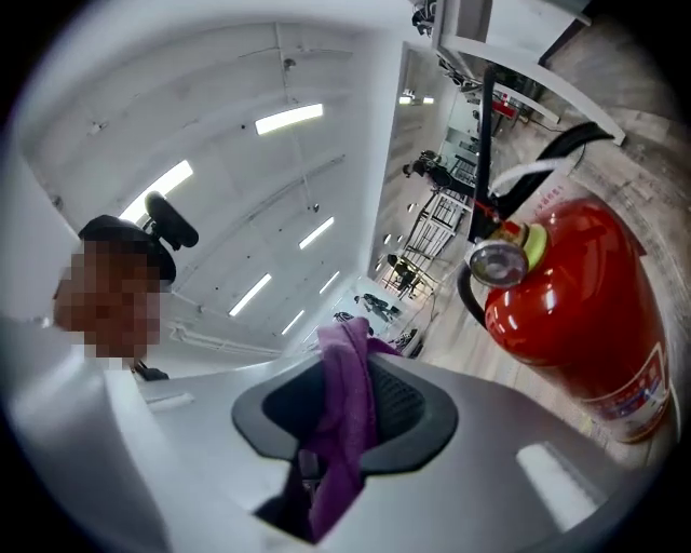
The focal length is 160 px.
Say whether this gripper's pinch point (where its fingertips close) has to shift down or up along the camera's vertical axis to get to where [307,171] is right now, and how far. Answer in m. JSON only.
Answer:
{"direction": "up", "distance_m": 2.343}

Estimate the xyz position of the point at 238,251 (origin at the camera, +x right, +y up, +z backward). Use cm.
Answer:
(-237.4, 49.3, -310.1)

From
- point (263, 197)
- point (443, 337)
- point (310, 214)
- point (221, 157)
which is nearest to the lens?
point (443, 337)

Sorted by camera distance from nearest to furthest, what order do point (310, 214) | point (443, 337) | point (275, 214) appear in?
point (443, 337), point (275, 214), point (310, 214)

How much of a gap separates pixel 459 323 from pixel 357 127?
4113 mm

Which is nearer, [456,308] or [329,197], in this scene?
[456,308]

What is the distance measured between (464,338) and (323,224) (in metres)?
3.82

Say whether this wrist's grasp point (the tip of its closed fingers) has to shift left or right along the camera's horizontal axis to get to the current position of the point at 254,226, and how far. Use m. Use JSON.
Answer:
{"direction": "left", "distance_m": 1.995}

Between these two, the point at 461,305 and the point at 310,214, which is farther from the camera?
the point at 310,214

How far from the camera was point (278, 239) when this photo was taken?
3893 mm

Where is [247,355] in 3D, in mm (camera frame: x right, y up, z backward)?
(-2962, -2402, -4058)

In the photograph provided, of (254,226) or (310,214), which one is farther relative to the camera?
(310,214)

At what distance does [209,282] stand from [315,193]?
3.23m

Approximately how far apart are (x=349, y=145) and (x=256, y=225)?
9.509 ft

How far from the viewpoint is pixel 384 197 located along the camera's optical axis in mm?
4404

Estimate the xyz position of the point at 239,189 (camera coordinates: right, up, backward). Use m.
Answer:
(-1.879, 1.450, -2.312)

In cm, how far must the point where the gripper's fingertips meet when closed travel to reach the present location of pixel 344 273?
660.8

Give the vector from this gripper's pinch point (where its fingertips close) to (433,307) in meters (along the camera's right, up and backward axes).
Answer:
(0.980, -0.329, -1.630)

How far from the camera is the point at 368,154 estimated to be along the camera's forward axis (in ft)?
10.90

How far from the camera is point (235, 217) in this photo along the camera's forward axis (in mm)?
2559

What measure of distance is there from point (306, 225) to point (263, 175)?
2.01m

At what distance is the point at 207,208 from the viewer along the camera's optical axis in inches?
80.18

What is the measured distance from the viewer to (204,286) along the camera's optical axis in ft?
9.11

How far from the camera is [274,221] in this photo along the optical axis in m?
3.50

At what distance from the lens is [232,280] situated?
334.6 centimetres

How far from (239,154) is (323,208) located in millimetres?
2720

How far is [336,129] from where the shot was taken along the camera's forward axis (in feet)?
9.75
